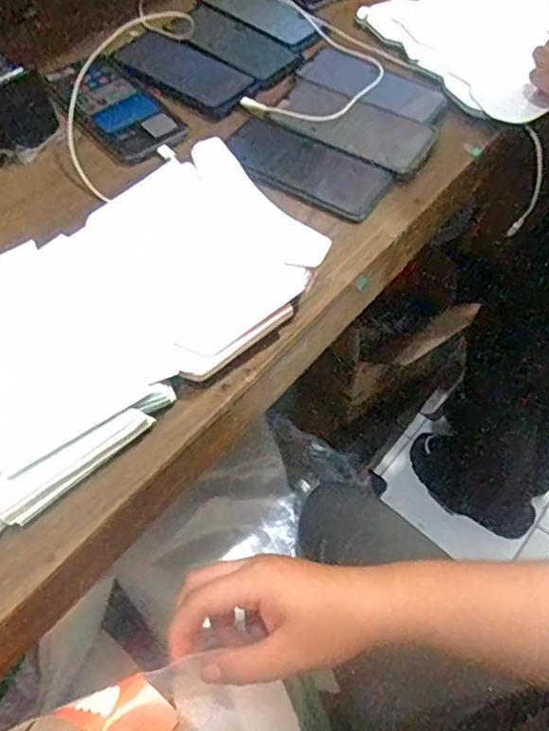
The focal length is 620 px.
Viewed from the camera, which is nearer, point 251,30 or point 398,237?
point 398,237

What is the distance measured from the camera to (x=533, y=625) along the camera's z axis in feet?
1.148

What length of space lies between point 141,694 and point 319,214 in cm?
40.4

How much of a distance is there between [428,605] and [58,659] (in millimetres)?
514

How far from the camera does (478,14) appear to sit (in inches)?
29.30

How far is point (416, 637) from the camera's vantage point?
0.349 metres

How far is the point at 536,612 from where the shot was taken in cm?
35.3

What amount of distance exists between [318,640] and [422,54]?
25.14 inches

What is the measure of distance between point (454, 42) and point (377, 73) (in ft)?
0.342

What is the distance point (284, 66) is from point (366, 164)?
0.172m

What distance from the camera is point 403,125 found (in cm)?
62.6

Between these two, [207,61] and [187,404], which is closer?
[187,404]

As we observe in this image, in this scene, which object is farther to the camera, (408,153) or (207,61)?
(207,61)

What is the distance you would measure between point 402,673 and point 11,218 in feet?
1.614

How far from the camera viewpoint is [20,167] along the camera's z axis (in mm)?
588

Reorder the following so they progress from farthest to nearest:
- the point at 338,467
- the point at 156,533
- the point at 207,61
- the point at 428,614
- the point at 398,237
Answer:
the point at 338,467 → the point at 156,533 → the point at 207,61 → the point at 398,237 → the point at 428,614

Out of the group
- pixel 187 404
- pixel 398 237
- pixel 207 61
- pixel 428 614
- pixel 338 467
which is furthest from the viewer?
pixel 338 467

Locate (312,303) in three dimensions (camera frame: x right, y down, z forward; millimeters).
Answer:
(31, -50, 508)

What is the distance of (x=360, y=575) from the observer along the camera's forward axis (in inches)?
14.50

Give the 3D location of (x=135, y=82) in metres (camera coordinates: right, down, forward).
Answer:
(-0.145, -0.295, 0.659)

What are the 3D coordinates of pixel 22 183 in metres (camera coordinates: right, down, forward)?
(-0.232, -0.168, 0.584)

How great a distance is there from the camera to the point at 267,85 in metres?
0.663

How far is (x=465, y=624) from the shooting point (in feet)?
1.157
